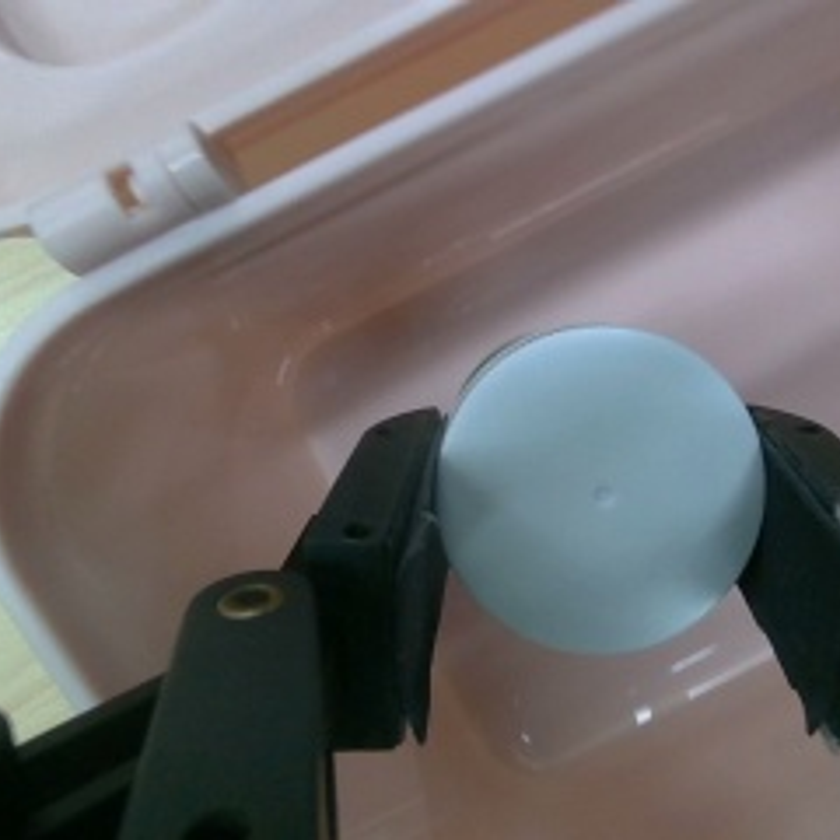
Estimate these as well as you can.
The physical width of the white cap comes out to 3.9 cm.
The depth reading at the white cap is 9.1 cm.
